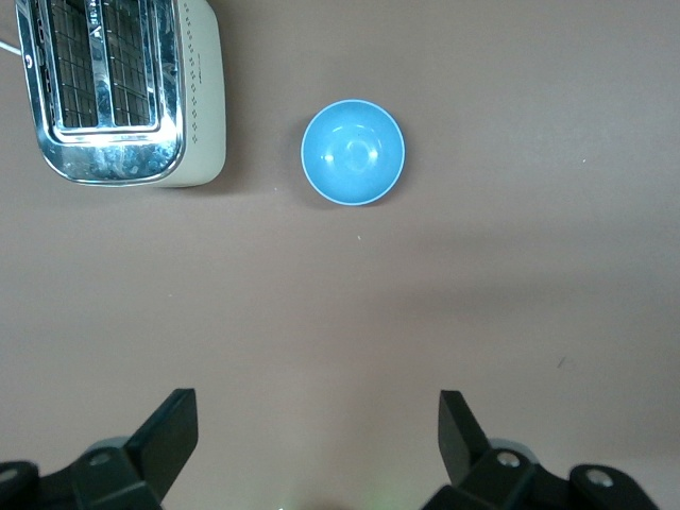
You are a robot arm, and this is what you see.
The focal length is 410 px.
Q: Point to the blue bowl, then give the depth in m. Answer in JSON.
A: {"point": [352, 152], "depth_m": 0.567}
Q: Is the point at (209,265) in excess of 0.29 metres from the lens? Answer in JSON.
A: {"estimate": true}
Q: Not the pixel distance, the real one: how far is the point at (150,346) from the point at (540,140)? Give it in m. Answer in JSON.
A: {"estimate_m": 0.656}
